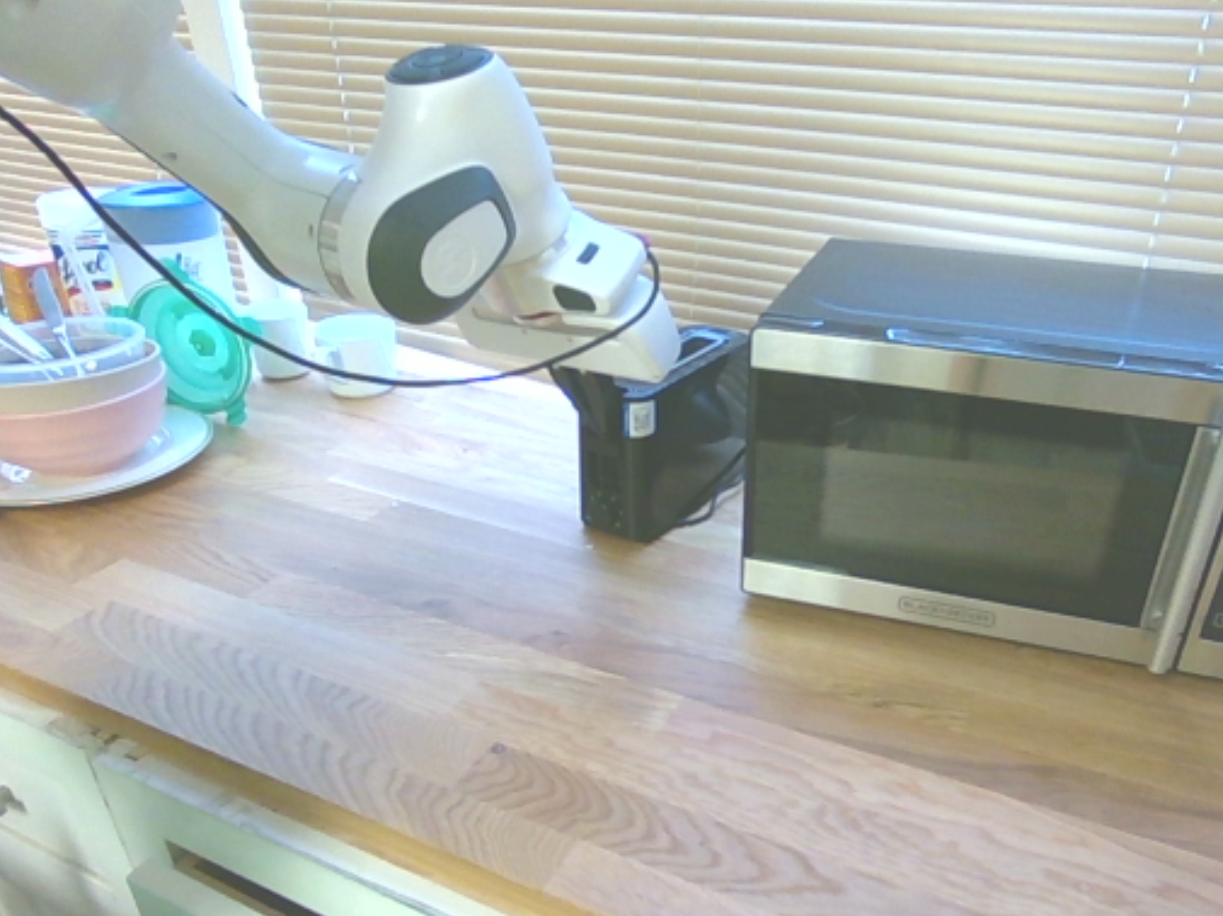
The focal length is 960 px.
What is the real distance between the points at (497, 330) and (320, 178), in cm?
20.3
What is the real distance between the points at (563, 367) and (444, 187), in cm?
23.0
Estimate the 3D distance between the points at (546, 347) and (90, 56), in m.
0.384
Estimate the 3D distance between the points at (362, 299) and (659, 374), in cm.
22.4
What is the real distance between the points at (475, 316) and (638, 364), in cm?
15.0
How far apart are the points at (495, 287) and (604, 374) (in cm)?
13.1
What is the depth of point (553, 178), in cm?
65.2
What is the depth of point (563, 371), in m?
0.798
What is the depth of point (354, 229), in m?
0.569
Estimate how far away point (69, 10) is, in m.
0.397
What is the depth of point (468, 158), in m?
0.592
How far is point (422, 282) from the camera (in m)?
0.582
